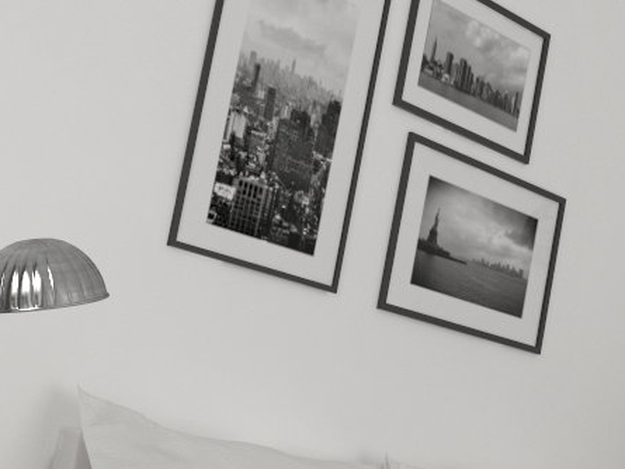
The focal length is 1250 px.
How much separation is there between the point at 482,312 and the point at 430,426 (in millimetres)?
373

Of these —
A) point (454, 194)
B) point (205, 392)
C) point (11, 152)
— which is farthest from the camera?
point (454, 194)

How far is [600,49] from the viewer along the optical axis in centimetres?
398

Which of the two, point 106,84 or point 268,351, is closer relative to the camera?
point 106,84

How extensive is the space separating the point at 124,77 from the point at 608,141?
1860 mm

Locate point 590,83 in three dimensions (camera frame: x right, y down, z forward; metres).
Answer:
(0.87, -0.47, 3.94)

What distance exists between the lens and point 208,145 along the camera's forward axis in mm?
2909

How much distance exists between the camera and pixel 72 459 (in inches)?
101

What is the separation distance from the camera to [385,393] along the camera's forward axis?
11.0 ft

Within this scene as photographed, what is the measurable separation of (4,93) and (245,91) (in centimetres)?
64

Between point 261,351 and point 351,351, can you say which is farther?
point 351,351

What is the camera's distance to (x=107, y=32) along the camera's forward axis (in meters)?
2.72

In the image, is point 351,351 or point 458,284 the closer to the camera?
point 351,351

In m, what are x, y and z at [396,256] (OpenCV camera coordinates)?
(0.23, 0.06, 3.35)

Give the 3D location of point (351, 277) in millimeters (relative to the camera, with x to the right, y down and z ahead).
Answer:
(102, 112, 3246)

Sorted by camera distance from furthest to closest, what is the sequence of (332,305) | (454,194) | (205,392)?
(454,194), (332,305), (205,392)

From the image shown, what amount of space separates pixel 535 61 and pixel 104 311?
1.66 metres

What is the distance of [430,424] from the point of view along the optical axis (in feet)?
11.4

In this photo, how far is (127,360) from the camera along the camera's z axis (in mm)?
2771

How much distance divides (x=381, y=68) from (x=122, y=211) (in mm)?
902

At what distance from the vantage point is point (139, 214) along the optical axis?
2789 mm

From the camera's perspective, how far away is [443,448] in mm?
3507

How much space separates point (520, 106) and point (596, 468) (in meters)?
1.21
